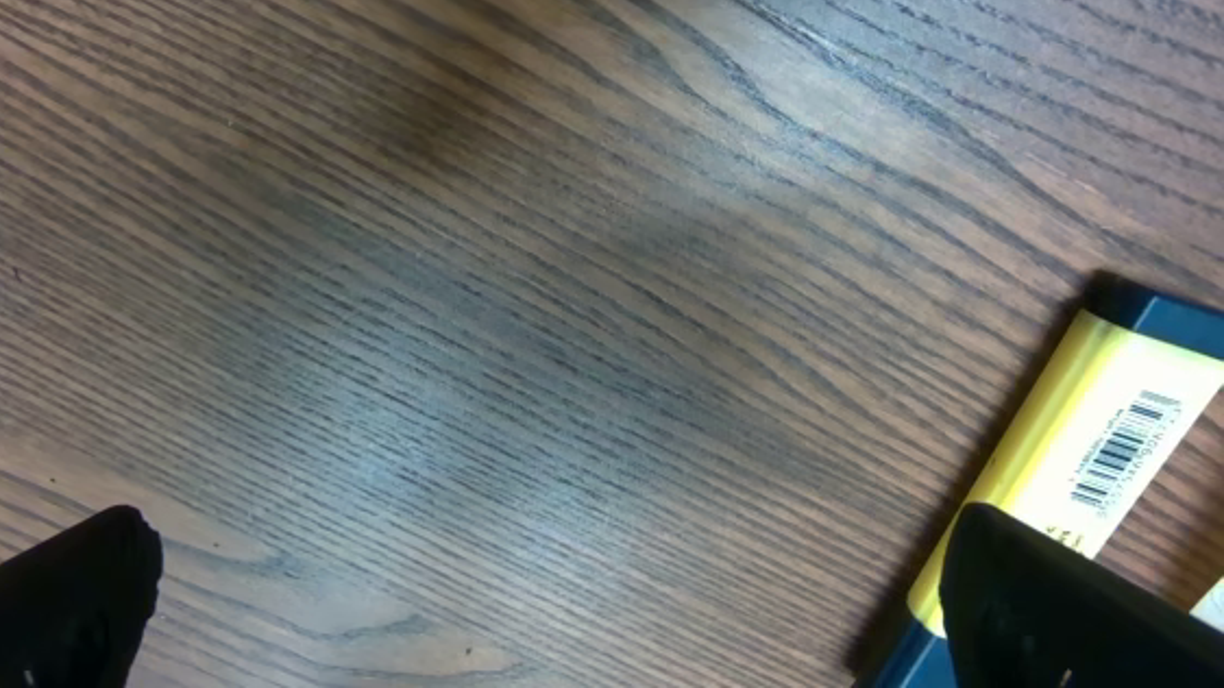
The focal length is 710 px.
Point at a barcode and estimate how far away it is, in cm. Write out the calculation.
Pixel: (1105, 473)
Edge pixels: (1084, 501), (1160, 397)
Apparent size = sqrt((1160 - 1084)^2 + (501 - 397)^2) = 129 px
True size: about 2.4 cm
Distance from the camera = focal length * true size / apparent size = 710 * 2.4 / 129 = 13.2 cm
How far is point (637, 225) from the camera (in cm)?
14.3
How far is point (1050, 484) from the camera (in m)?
0.139
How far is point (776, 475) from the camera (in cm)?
16.0
